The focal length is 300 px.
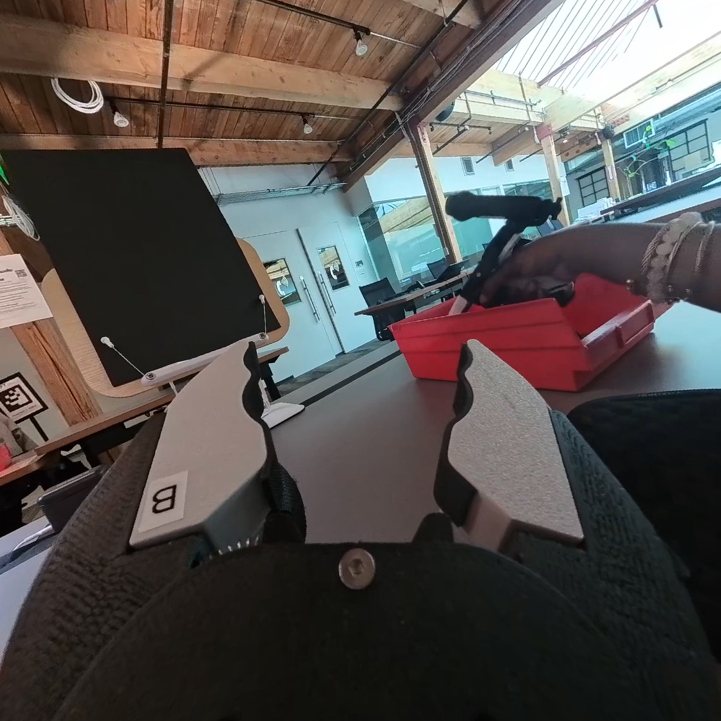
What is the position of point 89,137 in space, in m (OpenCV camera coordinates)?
(-2.887, -2.375, 3.223)

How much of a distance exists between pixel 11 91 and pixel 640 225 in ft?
14.639

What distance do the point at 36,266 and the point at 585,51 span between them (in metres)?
8.084

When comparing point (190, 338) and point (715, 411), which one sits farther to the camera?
point (190, 338)

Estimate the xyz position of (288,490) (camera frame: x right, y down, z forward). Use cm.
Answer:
(-5.0, 9.1, 21.1)

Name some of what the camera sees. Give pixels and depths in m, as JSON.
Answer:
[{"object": "dark table", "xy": [362, 448], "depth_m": 0.352}]

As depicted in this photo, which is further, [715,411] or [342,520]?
[715,411]

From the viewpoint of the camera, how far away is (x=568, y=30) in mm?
4012

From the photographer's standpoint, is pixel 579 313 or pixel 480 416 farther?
pixel 579 313

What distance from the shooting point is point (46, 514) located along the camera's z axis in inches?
16.26

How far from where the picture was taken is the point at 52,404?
7.694ft

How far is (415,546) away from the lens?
0.053m

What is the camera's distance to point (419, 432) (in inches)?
13.51

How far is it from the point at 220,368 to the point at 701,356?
420 mm

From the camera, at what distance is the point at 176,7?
2.379m

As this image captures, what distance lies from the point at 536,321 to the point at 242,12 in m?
3.905

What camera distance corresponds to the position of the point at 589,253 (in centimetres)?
30.0

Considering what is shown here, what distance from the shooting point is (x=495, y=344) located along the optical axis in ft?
1.155
